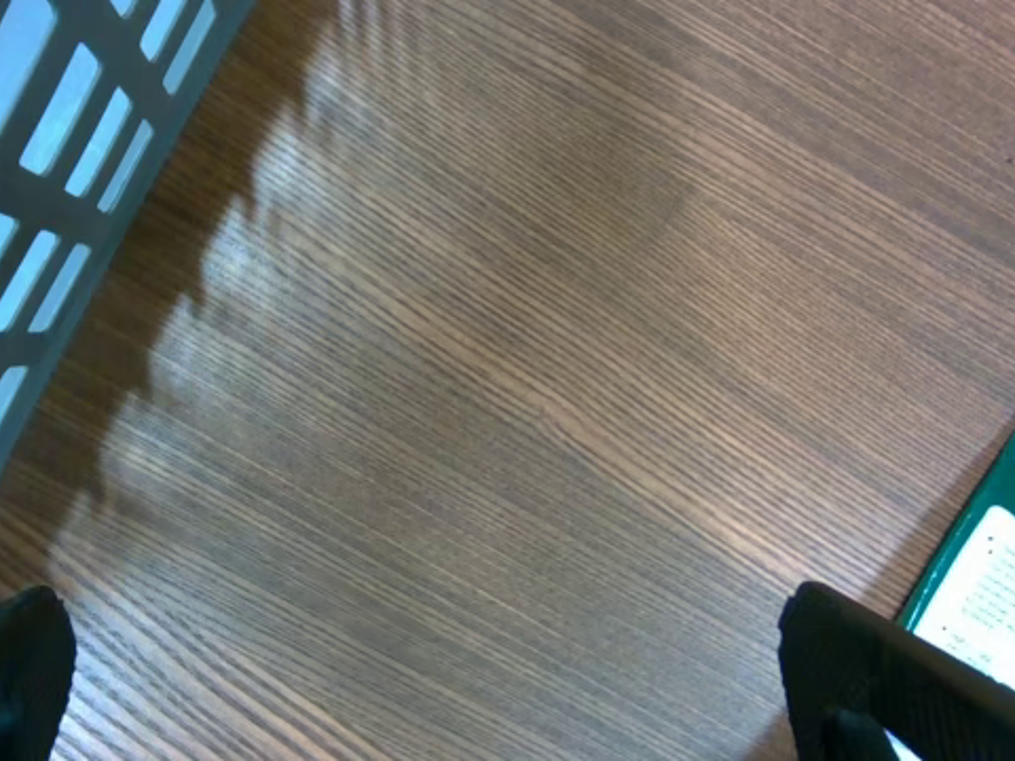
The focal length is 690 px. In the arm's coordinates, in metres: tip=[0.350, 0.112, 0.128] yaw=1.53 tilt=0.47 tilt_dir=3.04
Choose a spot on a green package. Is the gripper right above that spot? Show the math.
Green package: pixel (1005, 605)
Where the gripper would land: (414, 484)
Offset right in the picture: about 0.217 m
Offset up in the picture: about -0.043 m
Picture right, in the arm's axes = (cos(yaw), sin(yaw)) = (cos(1.53), sin(1.53)) = (0.041, 0.999)
Picture up, in the arm's axes = (-sin(yaw), cos(yaw)) = (-0.999, 0.041)
Move = offset right * picture right + offset up * picture up = 0.217 * (0.041, 0.999) + (-0.043) * (-0.999, 0.041) = (0.052, 0.215) m
Target = tip + move = (0.350, 0.112) + (0.052, 0.215) = (0.402, 0.327) m
Length of the move = sqrt(0.052^2 + 0.215^2) = 0.221 m
Lined up (within 0.02 m)? 0.221 >= 0.02, so no
